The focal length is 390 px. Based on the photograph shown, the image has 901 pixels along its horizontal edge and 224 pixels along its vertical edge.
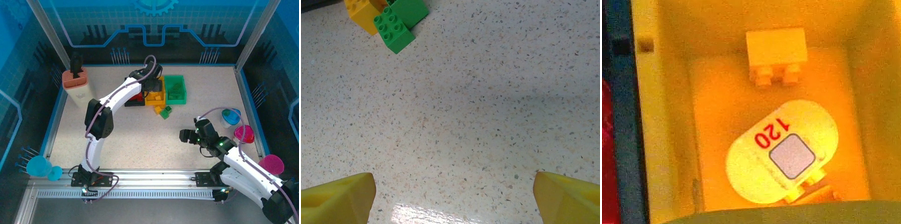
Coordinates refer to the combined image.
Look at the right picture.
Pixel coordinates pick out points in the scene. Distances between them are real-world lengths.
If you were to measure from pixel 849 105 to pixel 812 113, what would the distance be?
4.3 cm

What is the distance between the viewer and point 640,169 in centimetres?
15.3

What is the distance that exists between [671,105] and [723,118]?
6.4 cm

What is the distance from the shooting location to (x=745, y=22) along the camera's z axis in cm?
20.4

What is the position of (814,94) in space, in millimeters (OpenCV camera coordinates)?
(39, -11, 236)

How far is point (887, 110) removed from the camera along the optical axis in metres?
0.187

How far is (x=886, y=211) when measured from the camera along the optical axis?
0.263ft

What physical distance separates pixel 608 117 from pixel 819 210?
15.6cm

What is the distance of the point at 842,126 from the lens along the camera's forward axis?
0.231m

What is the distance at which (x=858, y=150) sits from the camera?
0.227 m

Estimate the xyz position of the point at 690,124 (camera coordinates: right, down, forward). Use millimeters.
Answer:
(-32, 7, 215)

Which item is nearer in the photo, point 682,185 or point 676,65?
point 682,185

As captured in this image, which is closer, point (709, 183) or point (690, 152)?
point (690, 152)

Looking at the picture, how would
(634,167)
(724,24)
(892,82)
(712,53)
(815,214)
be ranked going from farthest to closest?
(712,53) → (724,24) → (892,82) → (634,167) → (815,214)

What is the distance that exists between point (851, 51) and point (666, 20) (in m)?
0.109

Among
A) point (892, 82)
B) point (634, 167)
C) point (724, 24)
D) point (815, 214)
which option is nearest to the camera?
point (815, 214)

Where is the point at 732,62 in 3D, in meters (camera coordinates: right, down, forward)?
(-0.011, -0.029, 0.240)

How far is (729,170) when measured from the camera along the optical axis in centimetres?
19.4

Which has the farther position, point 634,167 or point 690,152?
point 690,152

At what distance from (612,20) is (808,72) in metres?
0.116

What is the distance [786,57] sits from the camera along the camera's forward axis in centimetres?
21.0

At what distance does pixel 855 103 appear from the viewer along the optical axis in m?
0.234

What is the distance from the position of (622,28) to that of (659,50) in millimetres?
17
